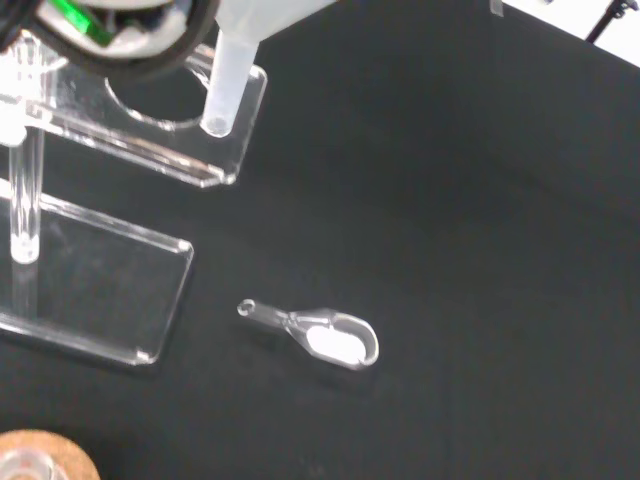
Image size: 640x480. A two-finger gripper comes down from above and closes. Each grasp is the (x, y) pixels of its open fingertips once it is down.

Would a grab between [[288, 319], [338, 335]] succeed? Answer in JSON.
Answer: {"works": false, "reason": "too_narrow"}

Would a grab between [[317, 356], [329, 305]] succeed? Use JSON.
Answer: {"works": true}

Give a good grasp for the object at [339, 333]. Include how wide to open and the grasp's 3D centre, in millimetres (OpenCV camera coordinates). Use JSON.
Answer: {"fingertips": [[307, 351], [319, 305]], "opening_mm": 40, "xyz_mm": [-7, 64, 449]}

